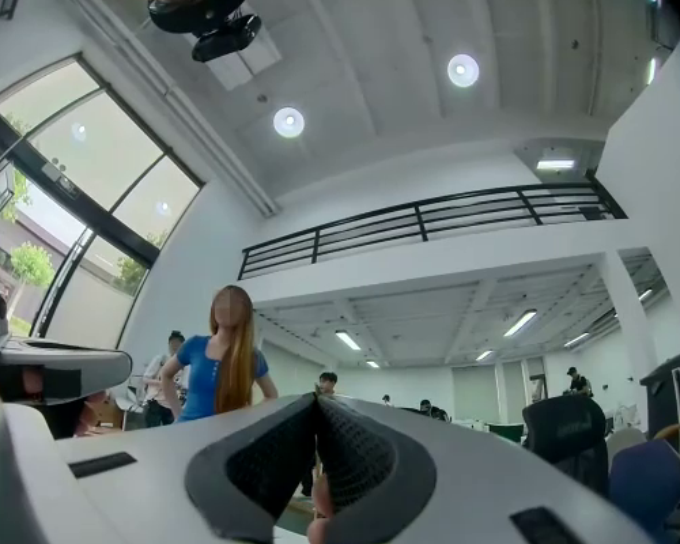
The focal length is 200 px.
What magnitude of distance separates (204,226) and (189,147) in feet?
4.622

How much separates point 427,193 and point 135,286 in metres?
4.380

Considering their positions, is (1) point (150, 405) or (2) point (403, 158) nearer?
(1) point (150, 405)

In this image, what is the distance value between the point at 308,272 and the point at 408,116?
12.139ft

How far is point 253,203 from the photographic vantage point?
157.23 inches

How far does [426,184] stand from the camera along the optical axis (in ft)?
10.057

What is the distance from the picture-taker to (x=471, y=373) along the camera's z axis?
4.820 metres

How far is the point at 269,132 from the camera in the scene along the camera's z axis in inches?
148.16

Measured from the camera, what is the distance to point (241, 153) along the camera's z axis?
3.797m

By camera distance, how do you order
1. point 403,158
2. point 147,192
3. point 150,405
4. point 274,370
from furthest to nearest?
point 274,370
point 403,158
point 147,192
point 150,405

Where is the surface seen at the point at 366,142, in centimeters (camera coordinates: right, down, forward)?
(57.8, -268.9, 394.7)

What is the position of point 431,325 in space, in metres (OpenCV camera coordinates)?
(1.597, 0.895, 3.324)

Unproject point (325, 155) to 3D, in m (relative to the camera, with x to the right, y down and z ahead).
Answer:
(-0.276, -2.562, 4.250)

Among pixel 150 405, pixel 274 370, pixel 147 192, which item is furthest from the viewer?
pixel 274 370

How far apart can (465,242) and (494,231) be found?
35.7 centimetres

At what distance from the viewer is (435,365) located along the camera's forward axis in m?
5.268

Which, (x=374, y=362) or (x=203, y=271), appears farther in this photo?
(x=374, y=362)

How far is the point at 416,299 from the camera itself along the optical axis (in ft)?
8.933

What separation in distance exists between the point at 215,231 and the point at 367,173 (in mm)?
2866

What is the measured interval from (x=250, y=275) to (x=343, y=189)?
227.4 cm

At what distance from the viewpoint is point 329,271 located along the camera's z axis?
2.437 m

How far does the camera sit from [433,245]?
212.1 centimetres

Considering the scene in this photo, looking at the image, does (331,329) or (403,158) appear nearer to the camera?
(403,158)
